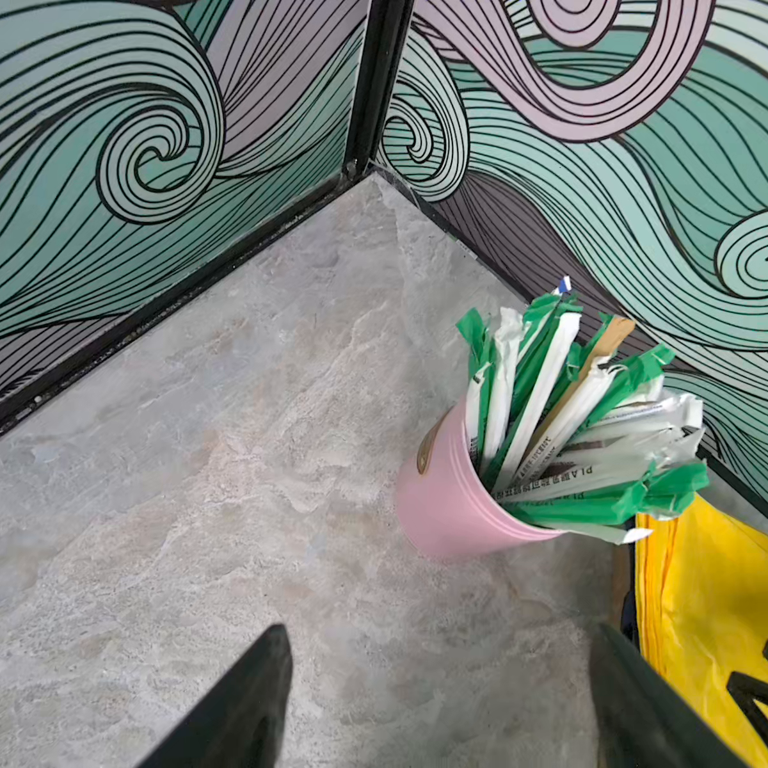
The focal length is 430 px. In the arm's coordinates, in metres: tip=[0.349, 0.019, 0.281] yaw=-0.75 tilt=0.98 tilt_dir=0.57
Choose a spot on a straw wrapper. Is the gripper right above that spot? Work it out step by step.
Straw wrapper: pixel (584, 470)
Spot straight below the gripper: (311, 635)
Gap right in the image ≈ 0.140 m
Gap up in the image ≈ 0.086 m
Image right, in the arm's axes = (cos(yaw), sin(yaw)) = (cos(-0.75), sin(-0.75)) = (0.732, -0.682)
Image up, in the arm's axes = (-sin(yaw), cos(yaw)) = (0.682, 0.732)
Move = gap right × image right + gap up × image up = 0.140 × (0.732, -0.682) + 0.086 × (0.682, 0.732) = (0.161, -0.033) m
Target = tip + move = (0.349, 0.019) + (0.161, -0.033) = (0.510, -0.014) m
Distance to move = √(0.161² + (-0.033)²) = 0.164 m
Lined up (within 0.02 m)? 0.164 ≥ 0.02, so no
